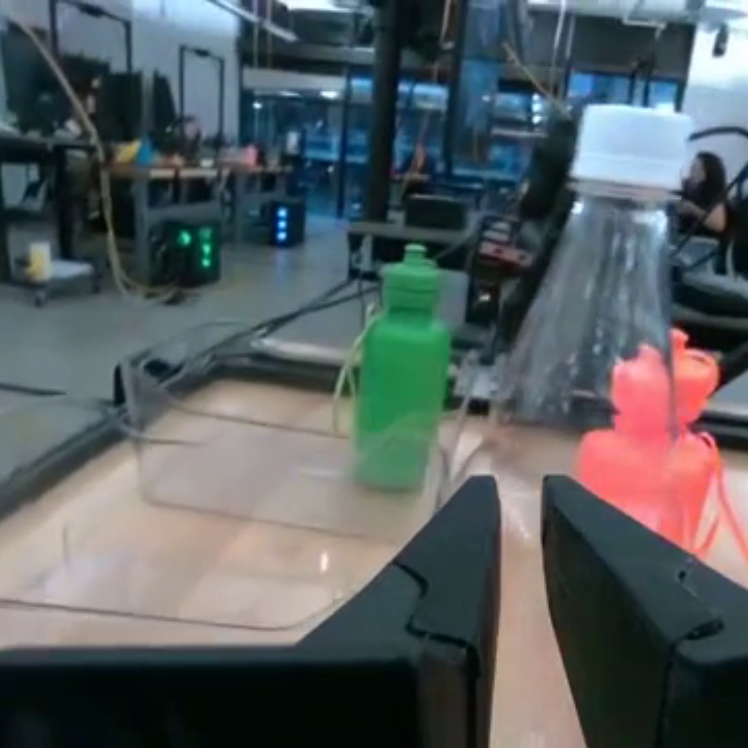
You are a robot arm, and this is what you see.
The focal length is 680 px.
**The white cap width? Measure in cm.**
About 2.1 centimeters.

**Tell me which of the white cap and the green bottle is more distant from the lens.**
The green bottle.

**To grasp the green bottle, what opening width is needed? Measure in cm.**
About 6.8 centimeters.

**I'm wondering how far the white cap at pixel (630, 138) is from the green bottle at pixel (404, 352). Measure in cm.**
About 35.4 centimeters.

